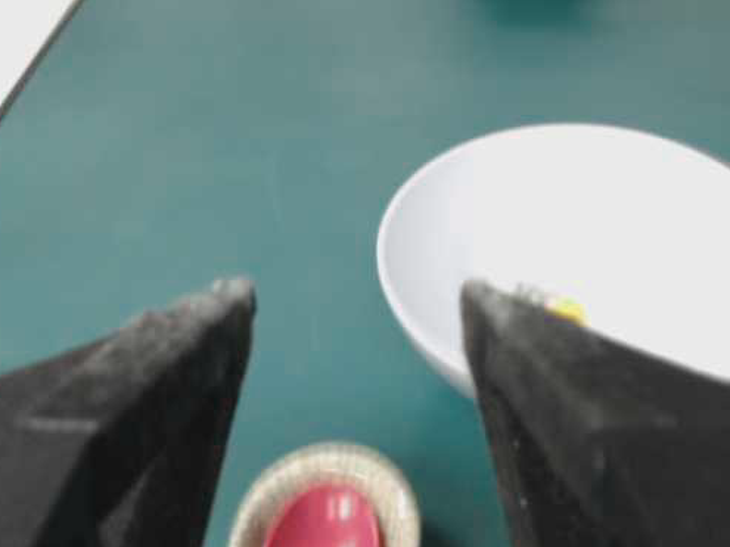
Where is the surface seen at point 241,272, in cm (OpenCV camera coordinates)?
(-5.9, -0.1, 45.5)

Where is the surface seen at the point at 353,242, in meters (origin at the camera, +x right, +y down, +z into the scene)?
(-0.006, -0.015, 0.466)

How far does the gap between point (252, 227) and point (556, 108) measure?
0.618ft

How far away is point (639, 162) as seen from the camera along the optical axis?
406mm

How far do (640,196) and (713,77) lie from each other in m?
0.183

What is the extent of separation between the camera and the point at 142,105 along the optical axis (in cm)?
57.2

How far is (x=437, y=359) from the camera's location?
0.318 metres

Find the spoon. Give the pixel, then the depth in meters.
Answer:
[322, 534], 0.322 meters

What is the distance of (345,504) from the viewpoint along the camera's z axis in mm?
325

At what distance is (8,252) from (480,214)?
23.7cm

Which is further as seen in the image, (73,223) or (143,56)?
(143,56)

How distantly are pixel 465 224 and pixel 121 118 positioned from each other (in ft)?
0.825

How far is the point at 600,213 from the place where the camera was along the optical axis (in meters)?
0.417

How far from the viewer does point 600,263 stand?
41.6cm

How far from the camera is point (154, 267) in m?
0.461

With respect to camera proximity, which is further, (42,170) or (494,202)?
(42,170)

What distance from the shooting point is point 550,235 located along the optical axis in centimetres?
42.1

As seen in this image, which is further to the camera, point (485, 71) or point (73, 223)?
point (485, 71)
